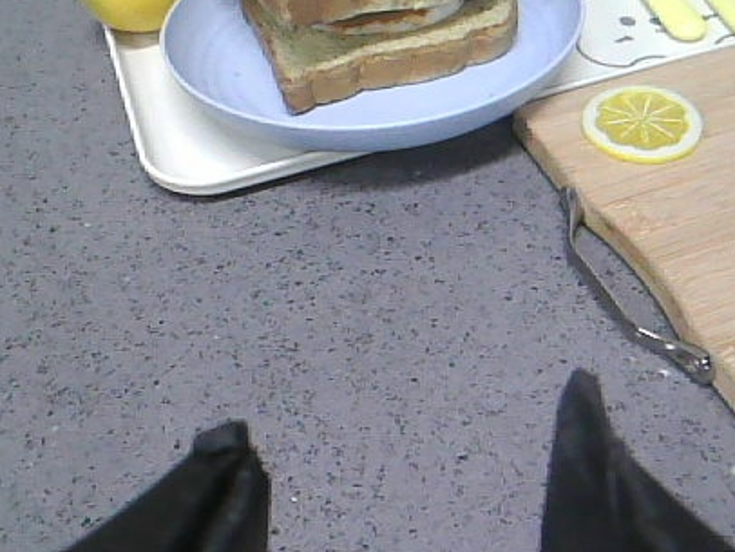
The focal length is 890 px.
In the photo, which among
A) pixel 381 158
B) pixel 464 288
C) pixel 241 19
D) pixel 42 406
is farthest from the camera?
pixel 241 19

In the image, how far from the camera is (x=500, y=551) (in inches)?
11.92

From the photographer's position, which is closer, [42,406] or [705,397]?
[705,397]

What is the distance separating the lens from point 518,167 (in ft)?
1.45

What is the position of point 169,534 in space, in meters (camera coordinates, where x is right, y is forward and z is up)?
(-0.019, 0.087, -0.025)

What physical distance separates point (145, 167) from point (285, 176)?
6.6cm

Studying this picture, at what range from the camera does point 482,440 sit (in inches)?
13.13

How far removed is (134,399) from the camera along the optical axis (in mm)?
361

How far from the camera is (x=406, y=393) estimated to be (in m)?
0.35

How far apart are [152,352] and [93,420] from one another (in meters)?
0.04

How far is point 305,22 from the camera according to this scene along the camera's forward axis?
42.1 cm

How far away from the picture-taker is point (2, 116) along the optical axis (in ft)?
1.64

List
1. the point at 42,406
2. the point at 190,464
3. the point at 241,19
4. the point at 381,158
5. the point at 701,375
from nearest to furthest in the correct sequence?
1. the point at 190,464
2. the point at 701,375
3. the point at 42,406
4. the point at 381,158
5. the point at 241,19

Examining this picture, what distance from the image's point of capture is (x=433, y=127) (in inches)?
15.75

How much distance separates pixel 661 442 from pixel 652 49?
0.26 meters

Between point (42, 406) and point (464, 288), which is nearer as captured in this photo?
point (42, 406)

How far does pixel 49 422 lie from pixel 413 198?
190 millimetres

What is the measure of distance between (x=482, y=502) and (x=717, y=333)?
113mm

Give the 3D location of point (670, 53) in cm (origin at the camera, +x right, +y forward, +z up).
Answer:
(17.1, 49.4, 12.5)

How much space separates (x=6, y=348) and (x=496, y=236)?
21.8 cm

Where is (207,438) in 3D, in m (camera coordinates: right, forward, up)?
(-0.019, 0.109, -0.020)

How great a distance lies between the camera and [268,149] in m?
0.46

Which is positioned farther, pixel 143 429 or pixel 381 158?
pixel 381 158
